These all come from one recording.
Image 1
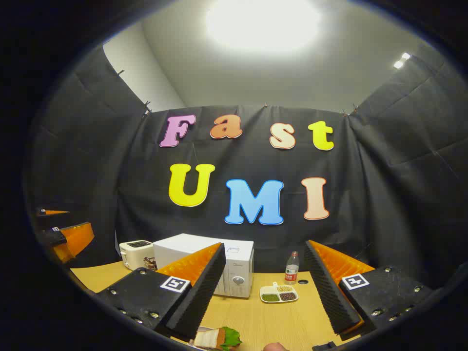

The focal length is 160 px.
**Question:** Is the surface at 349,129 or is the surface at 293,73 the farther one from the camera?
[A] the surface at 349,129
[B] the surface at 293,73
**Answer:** B

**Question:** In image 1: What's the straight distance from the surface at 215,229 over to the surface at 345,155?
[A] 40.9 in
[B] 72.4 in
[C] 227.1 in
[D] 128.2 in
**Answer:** A

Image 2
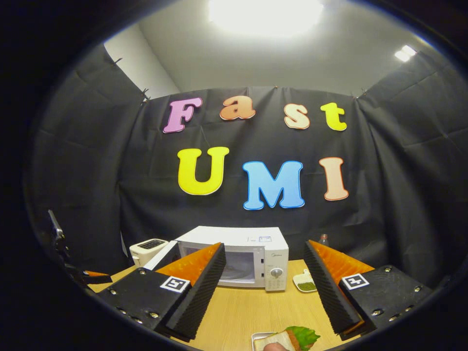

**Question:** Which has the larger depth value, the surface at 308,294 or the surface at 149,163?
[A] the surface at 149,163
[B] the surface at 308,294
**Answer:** A

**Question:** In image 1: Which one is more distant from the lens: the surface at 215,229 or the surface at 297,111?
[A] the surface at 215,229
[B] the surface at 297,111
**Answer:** B

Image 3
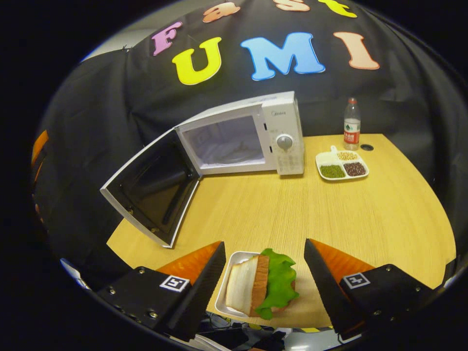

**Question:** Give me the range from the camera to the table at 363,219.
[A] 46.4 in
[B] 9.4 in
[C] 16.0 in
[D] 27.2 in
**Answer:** B

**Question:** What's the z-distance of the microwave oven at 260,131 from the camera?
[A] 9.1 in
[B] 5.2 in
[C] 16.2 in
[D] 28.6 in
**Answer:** C

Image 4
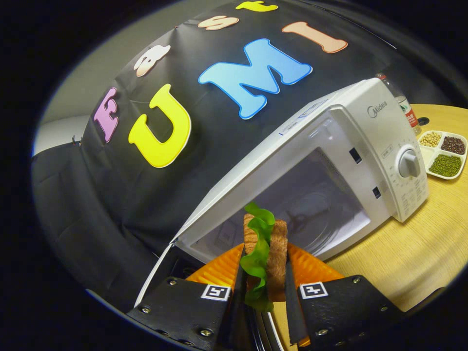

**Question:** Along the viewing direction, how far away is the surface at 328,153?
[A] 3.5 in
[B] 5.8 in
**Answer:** B

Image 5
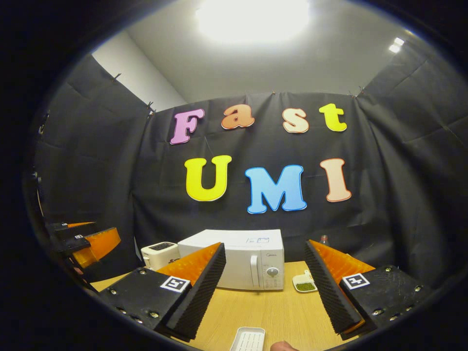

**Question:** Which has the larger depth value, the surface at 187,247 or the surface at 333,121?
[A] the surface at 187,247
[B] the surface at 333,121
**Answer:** B

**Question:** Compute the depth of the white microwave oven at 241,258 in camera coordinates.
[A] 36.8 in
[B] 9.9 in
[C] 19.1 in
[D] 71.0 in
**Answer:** C

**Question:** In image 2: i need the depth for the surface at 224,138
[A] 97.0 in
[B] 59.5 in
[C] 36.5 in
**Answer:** C

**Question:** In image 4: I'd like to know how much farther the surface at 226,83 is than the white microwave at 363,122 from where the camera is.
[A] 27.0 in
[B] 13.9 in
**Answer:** B

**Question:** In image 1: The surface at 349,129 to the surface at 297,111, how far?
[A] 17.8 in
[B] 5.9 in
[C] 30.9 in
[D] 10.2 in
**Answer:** A

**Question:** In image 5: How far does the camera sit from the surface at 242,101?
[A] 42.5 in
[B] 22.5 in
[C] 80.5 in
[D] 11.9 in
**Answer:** A

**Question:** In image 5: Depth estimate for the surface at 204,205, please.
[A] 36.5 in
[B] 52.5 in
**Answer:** A

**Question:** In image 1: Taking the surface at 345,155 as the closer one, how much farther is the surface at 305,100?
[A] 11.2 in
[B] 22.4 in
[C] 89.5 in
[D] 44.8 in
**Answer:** D

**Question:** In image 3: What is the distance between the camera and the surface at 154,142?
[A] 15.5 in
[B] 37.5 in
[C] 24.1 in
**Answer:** A

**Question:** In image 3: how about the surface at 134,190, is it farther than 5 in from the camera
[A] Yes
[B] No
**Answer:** A

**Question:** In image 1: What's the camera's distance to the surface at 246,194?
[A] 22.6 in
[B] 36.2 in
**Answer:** B

